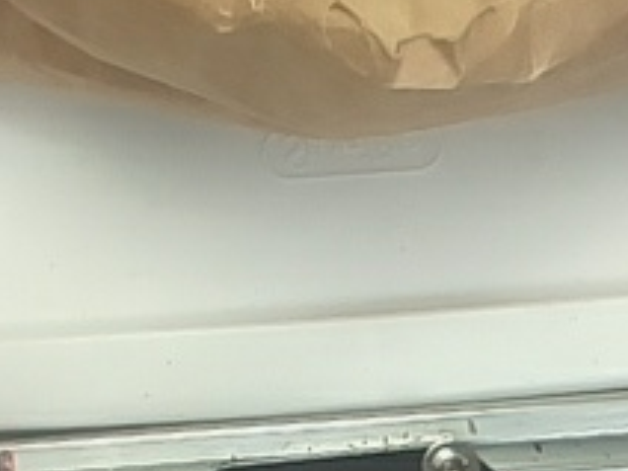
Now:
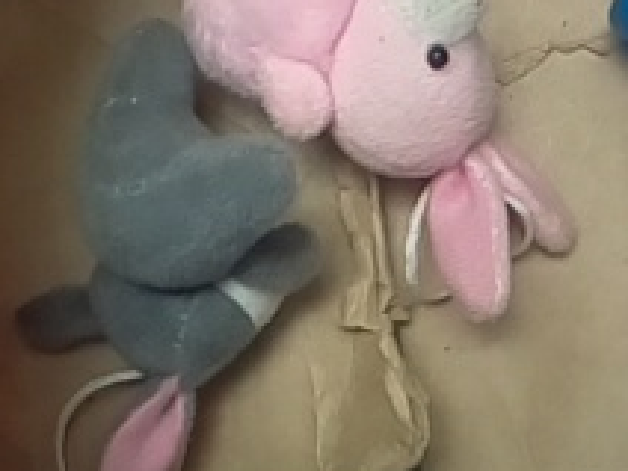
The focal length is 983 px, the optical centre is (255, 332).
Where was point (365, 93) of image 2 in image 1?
out of view
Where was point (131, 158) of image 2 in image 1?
out of view
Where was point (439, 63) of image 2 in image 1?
out of view
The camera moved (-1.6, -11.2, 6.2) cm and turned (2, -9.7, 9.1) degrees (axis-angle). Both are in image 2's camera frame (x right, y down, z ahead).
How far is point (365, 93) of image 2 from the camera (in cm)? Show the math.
Same point in image 1: out of view, so can't triangulate
Estimated depth ~ 18.7 cm
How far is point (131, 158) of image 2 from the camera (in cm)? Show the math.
Same point in image 1: out of view, so can't triangulate
Estimated depth ~ 18.4 cm
